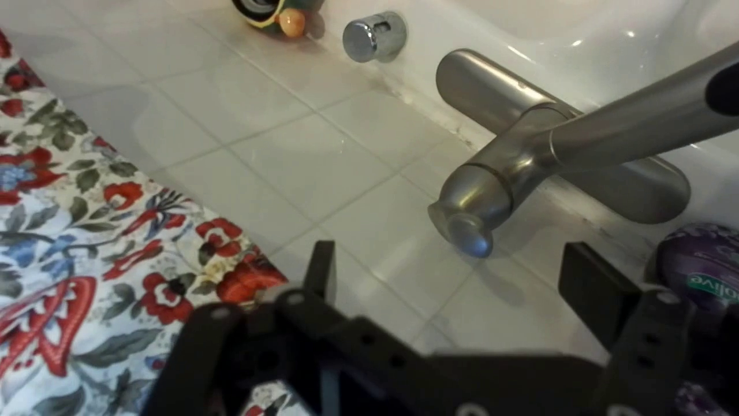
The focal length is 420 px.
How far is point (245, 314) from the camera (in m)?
0.112
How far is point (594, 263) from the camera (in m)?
0.138
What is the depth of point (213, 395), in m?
0.083
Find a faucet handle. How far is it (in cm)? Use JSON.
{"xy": [470, 210], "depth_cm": 28.3}
